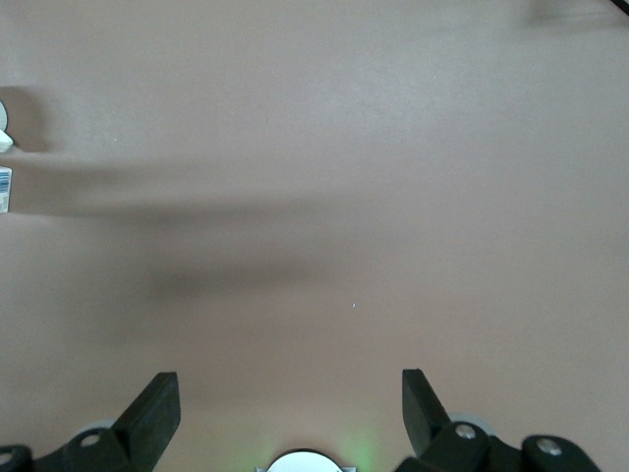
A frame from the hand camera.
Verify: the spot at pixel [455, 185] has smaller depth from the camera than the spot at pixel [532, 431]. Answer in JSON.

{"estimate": true}

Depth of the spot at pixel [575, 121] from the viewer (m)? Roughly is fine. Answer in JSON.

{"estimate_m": 0.53}

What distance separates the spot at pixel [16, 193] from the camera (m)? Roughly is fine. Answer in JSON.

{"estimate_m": 0.59}

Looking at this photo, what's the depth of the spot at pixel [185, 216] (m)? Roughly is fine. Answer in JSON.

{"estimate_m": 0.59}

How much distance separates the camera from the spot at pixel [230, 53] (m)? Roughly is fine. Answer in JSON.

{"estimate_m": 0.53}

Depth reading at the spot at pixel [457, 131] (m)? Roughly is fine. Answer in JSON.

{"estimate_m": 0.54}

